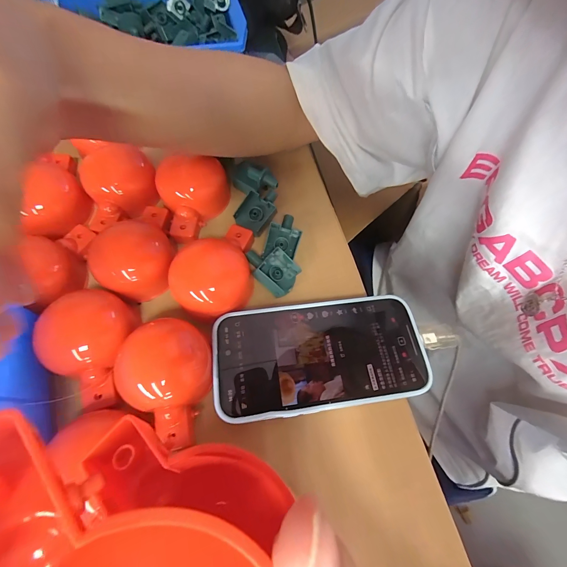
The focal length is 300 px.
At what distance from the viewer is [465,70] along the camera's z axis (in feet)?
0.636

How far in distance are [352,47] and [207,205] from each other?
0.536 feet

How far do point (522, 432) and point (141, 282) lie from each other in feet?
1.391

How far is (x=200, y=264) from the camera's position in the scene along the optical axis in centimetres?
21.9

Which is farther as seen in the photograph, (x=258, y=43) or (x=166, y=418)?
(x=258, y=43)

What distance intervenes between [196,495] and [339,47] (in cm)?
28.9

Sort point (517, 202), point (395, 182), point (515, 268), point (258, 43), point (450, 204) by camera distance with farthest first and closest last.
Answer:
1. point (258, 43)
2. point (395, 182)
3. point (450, 204)
4. point (515, 268)
5. point (517, 202)

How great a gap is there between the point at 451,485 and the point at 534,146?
1.374ft

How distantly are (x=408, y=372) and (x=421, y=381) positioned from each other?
0.011 metres

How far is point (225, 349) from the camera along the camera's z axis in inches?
8.22

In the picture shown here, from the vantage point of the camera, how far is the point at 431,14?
18.4 centimetres

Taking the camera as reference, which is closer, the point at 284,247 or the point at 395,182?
the point at 284,247

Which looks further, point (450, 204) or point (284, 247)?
point (450, 204)

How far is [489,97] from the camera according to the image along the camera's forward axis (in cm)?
19.9

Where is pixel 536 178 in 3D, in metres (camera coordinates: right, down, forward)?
(0.167, -0.069, 0.196)

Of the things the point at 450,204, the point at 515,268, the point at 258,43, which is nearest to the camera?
the point at 515,268

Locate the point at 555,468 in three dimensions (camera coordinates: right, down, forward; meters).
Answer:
(0.310, 0.211, 0.338)

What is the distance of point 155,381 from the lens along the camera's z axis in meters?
0.191

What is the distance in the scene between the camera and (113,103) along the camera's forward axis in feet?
0.441

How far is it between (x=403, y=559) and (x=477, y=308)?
206 mm

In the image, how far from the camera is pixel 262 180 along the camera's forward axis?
26.9cm

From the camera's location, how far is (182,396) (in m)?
0.188

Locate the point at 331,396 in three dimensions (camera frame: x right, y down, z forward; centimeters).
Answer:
(3.2, 7.6, 19.9)
